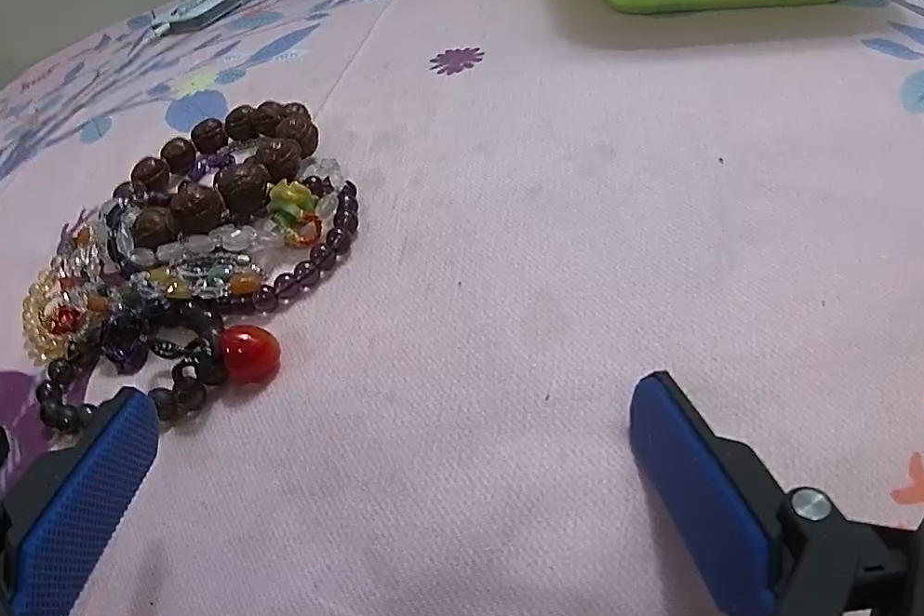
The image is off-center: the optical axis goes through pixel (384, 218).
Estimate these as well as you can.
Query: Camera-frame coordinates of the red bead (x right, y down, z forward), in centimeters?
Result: -3.6, 3.3, 14.4
